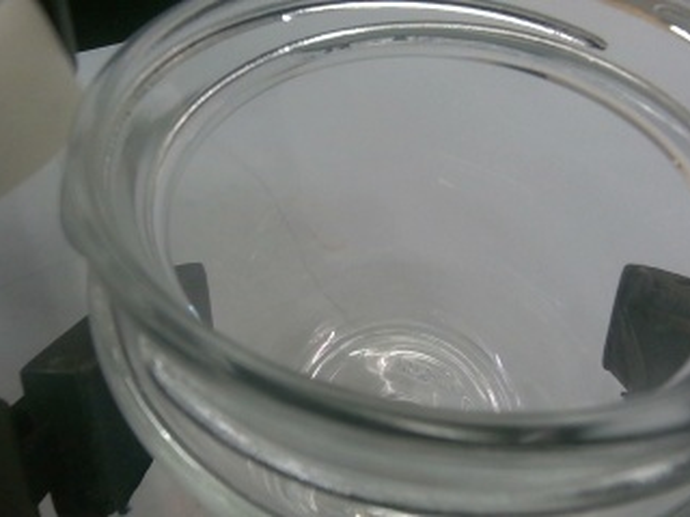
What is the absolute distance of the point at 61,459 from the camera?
0.203 ft

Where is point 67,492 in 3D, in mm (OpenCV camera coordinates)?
(-36, 31, 62)

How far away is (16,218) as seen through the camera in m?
0.280

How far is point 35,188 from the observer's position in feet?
0.974

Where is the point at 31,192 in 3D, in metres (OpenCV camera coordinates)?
(-0.192, -0.040, 0.295)

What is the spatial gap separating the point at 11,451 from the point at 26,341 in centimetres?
20.1

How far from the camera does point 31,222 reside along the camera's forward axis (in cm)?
27.6

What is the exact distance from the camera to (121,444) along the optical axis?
0.220ft

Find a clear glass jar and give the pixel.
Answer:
[428,268]

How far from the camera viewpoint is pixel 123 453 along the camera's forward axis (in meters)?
0.067

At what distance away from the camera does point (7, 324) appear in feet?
0.754

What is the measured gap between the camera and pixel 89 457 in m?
0.062
